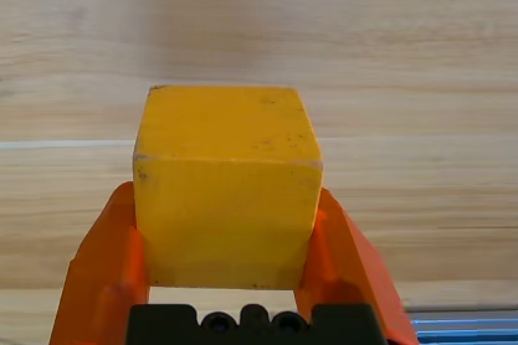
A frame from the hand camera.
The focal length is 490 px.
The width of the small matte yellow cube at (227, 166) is 0.043 meters.
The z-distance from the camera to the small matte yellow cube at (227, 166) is 0.109 meters.
